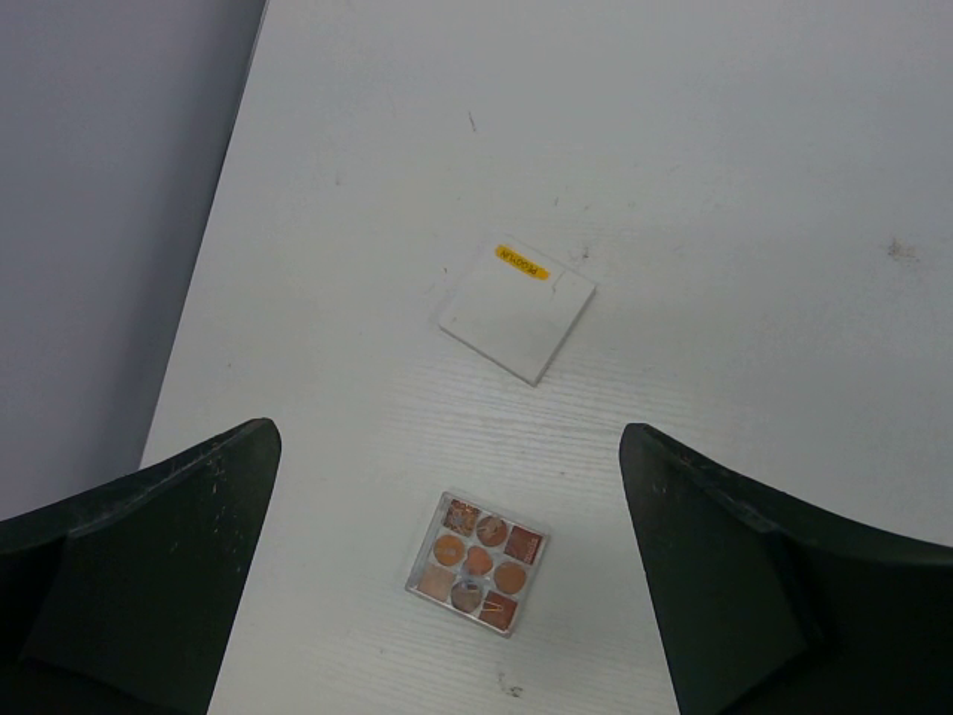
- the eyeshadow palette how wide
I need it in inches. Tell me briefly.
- Looks like 2.8 inches.
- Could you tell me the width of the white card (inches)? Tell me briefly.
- Best guess: 3.1 inches.
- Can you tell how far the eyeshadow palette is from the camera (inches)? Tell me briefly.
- 14.1 inches from the camera.
